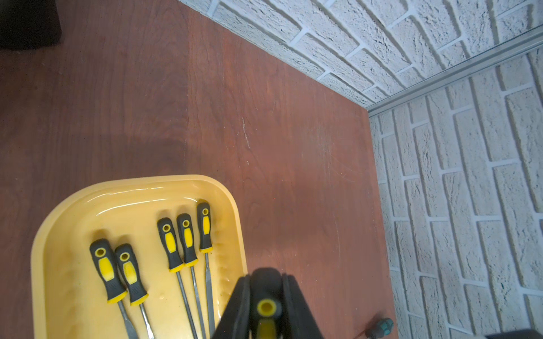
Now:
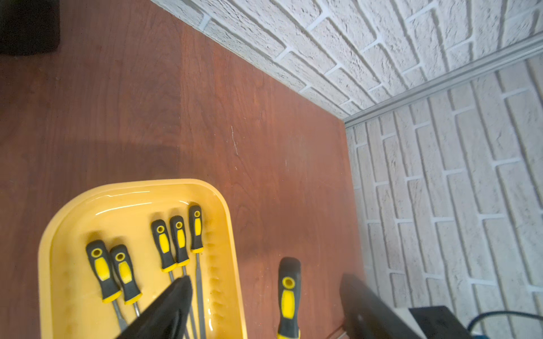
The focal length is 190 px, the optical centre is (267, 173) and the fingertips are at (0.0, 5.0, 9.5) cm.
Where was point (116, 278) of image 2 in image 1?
[121, 278]
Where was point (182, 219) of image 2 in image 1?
[190, 217]
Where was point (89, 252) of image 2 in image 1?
[92, 251]
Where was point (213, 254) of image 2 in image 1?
[222, 254]
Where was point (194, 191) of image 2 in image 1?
[203, 187]
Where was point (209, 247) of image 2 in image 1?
[219, 247]
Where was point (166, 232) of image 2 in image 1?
[173, 231]
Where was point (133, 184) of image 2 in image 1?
[137, 181]
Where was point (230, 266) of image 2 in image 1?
[239, 269]
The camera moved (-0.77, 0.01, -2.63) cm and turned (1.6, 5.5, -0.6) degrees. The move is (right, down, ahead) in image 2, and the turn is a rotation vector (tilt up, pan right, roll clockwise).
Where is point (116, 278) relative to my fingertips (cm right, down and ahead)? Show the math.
In image 1: (121, 278)
Lens distortion: small
With the camera's turn undone = (121, 278) rotated by (-1.6, -5.5, 0.6) degrees = (85, 293)
Disparity in x = 85 − 116 = -31 px
Pixels from centre = 85 − 267 = -182 px
Depth = (focal length × move right − pixels from centre × move ahead) ÷ disparity = (190 × (-0.77) − (-182) × (-2.63)) ÷ (-31) = (-146.3 − 478.66) ÷ (-31) = -624.96 ÷ (-31) = 20.2 cm
Right of the camera ≈ -16.1 cm
Down from the camera ≈ 10.5 cm
Offset = (right, down, depth) − fingertips = (-16.1, 10.5, 20.2) − (0.0, 5.0, 9.5) = (-16.1, 5.5, 10.7) cm
Would closing now pinch that exact spot? no
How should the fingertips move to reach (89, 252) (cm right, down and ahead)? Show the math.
In image 1: (92, 251)
Lens distortion: small
With the camera's turn undone = (92, 251) rotated by (-1.6, -5.5, 0.6) degrees = (51, 264)
Disparity in x = 51 − 89 = -38 px
Pixels from centre = 51 − 267 = -216 px
Depth = (focal length × move right − pixels from centre × move ahead) ÷ disparity = (190 × (-0.77) − (-216) × (-2.63)) ÷ (-38) = (-146.3 − 568.08) ÷ (-38) = -714.38 ÷ (-38) = 18.8 cm
Right of the camera ≈ -17.8 cm
Down from the camera ≈ 7.3 cm
Offset = (right, down, depth) − fingertips = (-17.8, 7.3, 18.8) − (0.0, 5.0, 9.5) = (-17.8, 2.3, 9.3) cm
Would closing now pinch that exact spot? no
